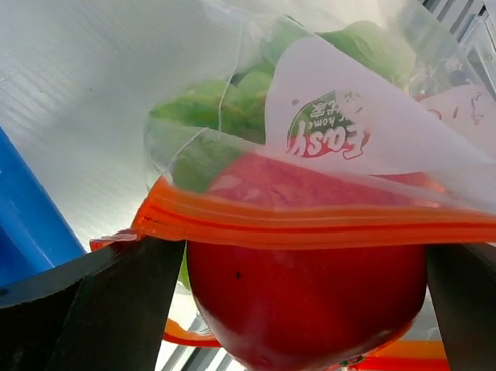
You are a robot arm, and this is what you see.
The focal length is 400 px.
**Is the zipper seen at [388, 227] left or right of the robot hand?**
Right

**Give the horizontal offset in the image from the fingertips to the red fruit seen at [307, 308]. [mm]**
Right: 2 mm

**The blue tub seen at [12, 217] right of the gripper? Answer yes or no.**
No

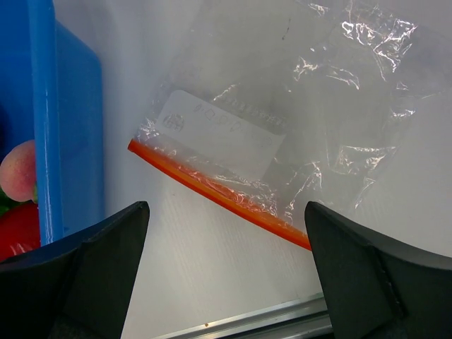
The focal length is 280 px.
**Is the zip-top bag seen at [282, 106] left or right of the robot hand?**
Right

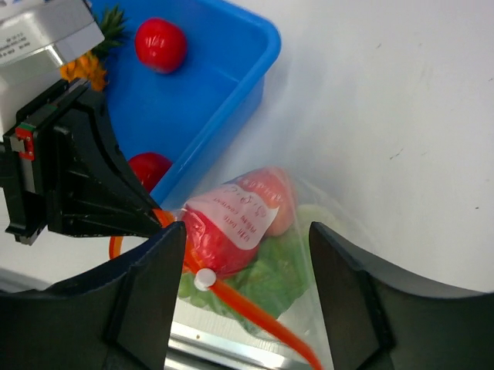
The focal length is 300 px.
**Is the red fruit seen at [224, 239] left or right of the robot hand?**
Left

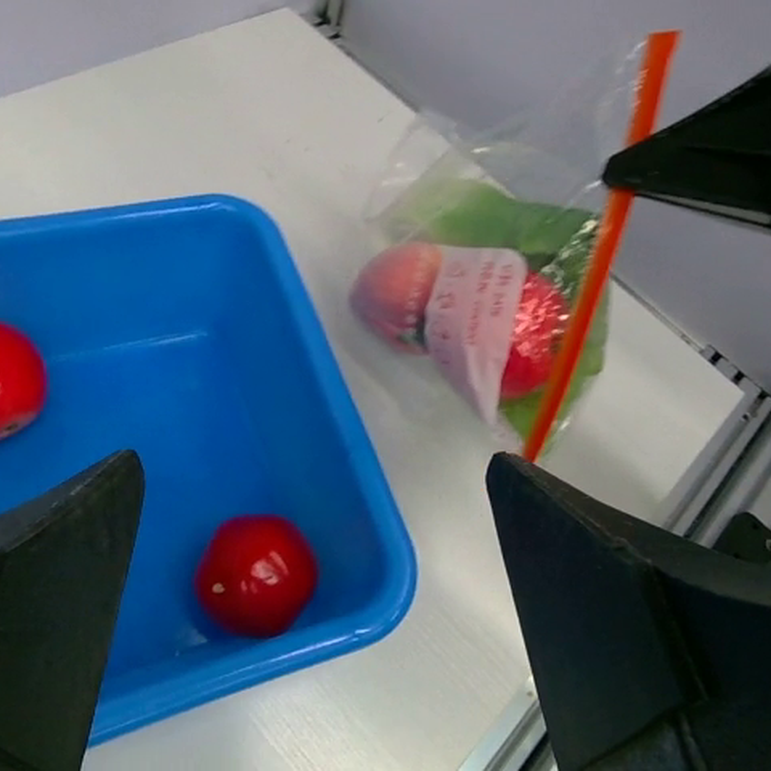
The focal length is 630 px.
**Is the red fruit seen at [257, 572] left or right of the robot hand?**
Left

